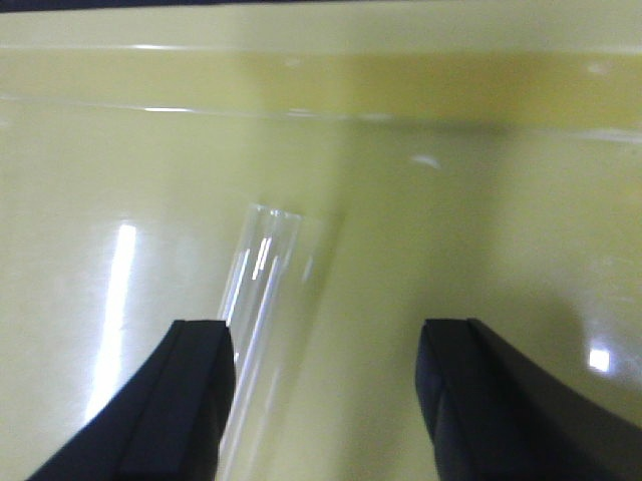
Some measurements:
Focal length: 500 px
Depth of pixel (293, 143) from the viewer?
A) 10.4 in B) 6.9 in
B)

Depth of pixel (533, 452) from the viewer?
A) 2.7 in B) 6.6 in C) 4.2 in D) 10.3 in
A)

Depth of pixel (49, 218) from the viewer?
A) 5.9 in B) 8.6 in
B)

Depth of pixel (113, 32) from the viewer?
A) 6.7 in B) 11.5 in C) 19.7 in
A)

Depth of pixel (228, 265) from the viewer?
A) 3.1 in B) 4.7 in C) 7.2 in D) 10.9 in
C)

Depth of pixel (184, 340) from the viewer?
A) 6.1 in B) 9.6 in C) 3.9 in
C)

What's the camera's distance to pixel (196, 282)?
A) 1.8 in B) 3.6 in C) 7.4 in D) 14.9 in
C)

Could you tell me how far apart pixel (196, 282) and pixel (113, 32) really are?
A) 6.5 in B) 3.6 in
B)

